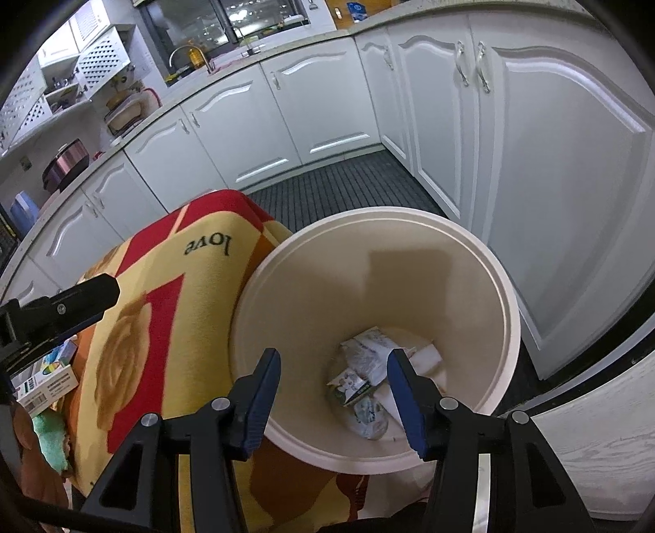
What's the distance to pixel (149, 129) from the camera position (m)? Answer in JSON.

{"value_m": 0.892}

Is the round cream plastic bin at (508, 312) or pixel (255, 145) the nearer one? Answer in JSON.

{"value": "round cream plastic bin at (508, 312)"}

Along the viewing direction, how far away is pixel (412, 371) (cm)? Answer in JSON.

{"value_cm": 9.5}

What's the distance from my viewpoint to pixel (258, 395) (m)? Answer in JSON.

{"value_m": 0.083}

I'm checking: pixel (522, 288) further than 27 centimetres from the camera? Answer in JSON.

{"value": true}

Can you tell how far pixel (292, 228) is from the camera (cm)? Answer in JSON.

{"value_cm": 106.2}

